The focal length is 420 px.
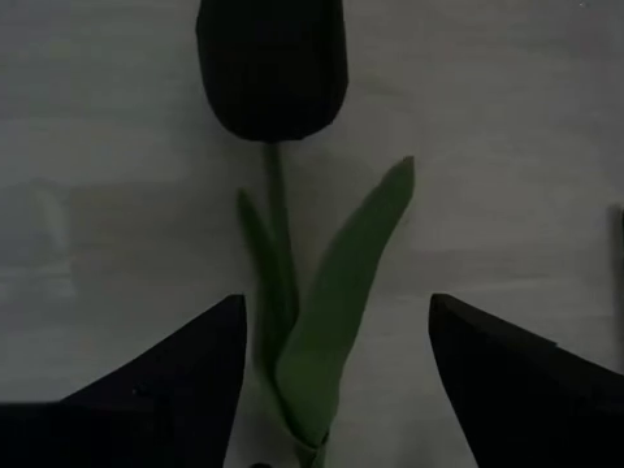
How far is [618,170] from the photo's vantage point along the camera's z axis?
0.496 ft

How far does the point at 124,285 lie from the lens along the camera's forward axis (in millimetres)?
128

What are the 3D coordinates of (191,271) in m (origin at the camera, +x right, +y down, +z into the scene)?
(-0.038, 0.012, 0.131)

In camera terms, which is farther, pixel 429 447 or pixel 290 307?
pixel 429 447

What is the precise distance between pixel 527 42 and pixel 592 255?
0.081 meters

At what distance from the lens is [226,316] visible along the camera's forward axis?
0.284 ft

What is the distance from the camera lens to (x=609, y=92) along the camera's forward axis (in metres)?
0.144

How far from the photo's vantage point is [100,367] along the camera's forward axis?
133 mm

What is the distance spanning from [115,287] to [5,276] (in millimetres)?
31

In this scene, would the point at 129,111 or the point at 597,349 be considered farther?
the point at 597,349

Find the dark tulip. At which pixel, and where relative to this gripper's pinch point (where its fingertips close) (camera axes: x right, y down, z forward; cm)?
(272, 65), offset (-1.7, -5.9, -1.2)

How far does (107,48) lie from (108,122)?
0.020 metres

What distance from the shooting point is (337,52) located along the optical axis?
102 mm

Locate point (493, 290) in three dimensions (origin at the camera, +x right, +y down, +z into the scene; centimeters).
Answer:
(6.5, 2.0, 15.3)

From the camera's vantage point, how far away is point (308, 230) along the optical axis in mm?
135

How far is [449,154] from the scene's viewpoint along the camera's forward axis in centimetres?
13.8

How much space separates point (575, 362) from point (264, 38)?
0.292 feet
